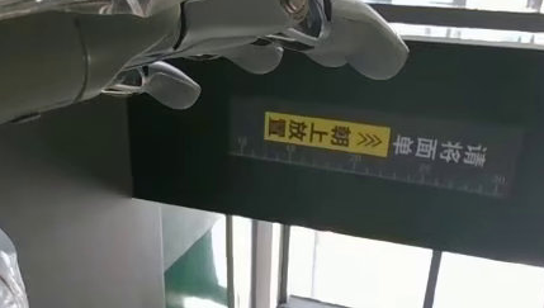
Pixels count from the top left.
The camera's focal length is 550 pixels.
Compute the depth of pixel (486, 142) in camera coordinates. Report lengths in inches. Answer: 13.3
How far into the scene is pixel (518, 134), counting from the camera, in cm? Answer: 33.1
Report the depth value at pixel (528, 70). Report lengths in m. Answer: 0.323
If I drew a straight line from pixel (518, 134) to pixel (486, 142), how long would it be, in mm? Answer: 18
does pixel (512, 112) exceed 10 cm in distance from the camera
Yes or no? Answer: yes
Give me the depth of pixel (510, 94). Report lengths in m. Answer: 0.328
